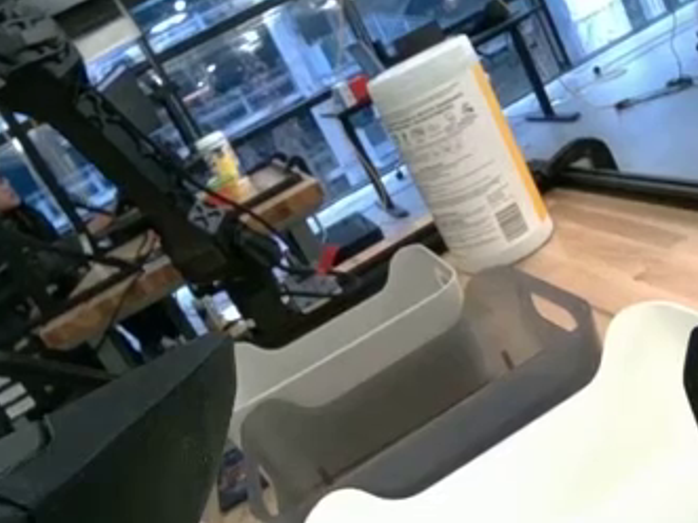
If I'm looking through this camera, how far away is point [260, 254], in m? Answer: 0.737
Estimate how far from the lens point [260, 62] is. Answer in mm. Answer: 3700
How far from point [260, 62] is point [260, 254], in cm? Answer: 316.5
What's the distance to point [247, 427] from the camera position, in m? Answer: 0.437
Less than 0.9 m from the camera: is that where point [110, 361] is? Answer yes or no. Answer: no
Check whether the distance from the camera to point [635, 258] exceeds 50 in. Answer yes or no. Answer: no
